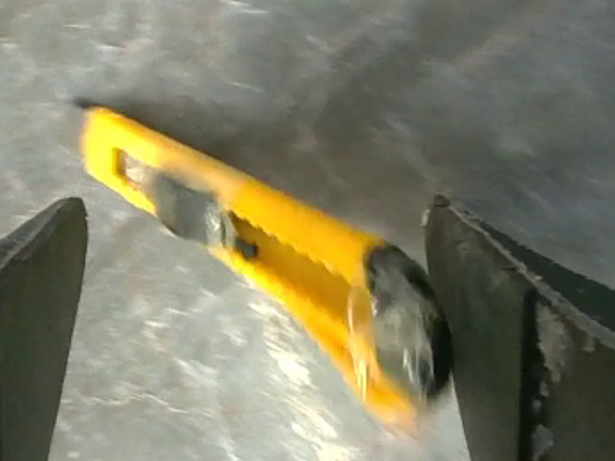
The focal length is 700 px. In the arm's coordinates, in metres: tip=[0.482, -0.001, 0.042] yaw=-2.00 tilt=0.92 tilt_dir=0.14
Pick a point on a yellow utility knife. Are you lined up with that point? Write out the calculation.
Yellow utility knife: pixel (331, 264)
Where the gripper would land if lowered straight down: (276, 210)
Error right in the image ≈ 0.017 m
Error up in the image ≈ -0.009 m
Image right, in the arm's axes = (cos(yaw), sin(yaw)) = (cos(-2.00), sin(-2.00)) = (-0.416, -0.909)
Image up, in the arm's axes = (-sin(yaw), cos(yaw)) = (0.909, -0.416)
Move = error right · image right + error up · image up = 0.017 · (-0.416, -0.909) + (-0.009) · (0.909, -0.416) = (-0.015, -0.012) m
New position = tip + move = (0.482, -0.001) + (-0.015, -0.012) = (0.467, -0.013) m
Distance to move = √((-0.015)² + (-0.012)²) = 0.019 m
Lined up (within 0.02 m)? 0.019 < 0.02, so yes
